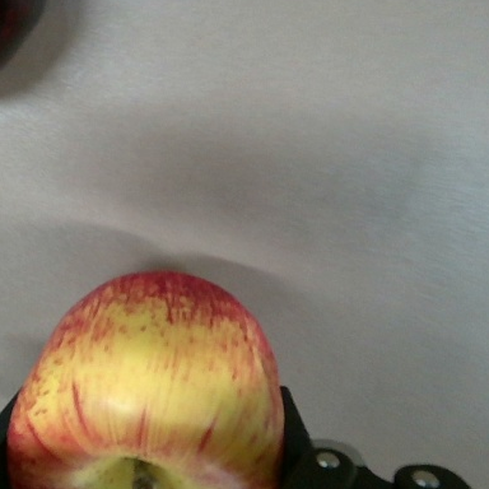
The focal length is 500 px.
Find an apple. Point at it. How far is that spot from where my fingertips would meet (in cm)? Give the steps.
Where the fingertips would meet: at (153, 422), depth ≈ 16.4 cm
Apple: at (145, 428), depth ≈ 10.5 cm
Ahead = object depth − fingertip depth = 10.5 − 16.4 = -5.9 cm
Right of the fingertips ≈ 0.2 cm
Down from the fingertips ≈ -2.1 cm
Straight-line distance = √(ahead² + right² + down²) = √((-5.9)² + 0.2² + (-2.1)²) = 6.3 cm
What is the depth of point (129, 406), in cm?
10.6
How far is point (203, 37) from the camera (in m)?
0.161
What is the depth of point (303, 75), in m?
0.165
